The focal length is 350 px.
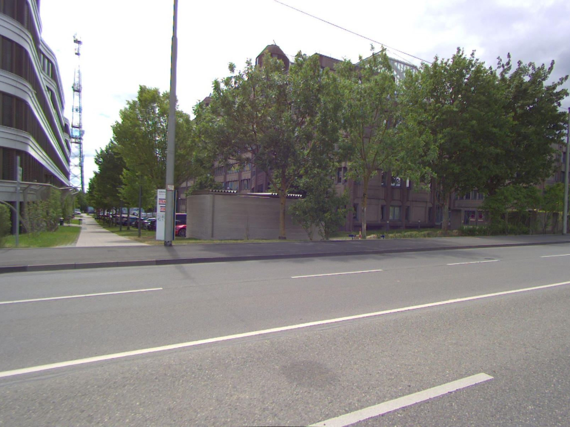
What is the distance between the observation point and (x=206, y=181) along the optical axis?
197 ft

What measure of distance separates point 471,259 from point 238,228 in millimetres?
10792

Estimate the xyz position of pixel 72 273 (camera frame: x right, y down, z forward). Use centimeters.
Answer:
(-497, 135, 811)

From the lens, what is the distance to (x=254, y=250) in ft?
39.3

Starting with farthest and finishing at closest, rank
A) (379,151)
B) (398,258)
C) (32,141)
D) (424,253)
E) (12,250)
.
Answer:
(32,141) > (379,151) > (424,253) > (398,258) > (12,250)

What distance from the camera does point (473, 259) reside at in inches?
479

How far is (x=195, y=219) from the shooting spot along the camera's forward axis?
19010 mm

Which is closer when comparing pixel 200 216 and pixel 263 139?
pixel 263 139

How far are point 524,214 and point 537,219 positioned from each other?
7.79ft

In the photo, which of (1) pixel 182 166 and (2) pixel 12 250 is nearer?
(2) pixel 12 250

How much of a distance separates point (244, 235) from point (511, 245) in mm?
13520

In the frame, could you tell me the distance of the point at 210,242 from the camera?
13.5 m

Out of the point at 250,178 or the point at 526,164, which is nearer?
the point at 526,164

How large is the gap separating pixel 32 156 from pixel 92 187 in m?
24.0

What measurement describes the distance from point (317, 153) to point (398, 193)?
25674 millimetres

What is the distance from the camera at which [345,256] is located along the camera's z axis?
12293mm

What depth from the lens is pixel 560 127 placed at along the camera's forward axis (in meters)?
28.9

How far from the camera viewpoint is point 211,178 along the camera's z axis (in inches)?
2470

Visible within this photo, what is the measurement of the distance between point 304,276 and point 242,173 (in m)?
51.7

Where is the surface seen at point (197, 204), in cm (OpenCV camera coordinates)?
(-464, -48, 1861)

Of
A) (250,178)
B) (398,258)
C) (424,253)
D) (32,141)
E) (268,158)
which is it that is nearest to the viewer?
(398,258)

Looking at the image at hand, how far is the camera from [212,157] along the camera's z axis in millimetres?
17095

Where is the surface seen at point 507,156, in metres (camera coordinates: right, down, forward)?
(18.92, -4.68, 30.06)
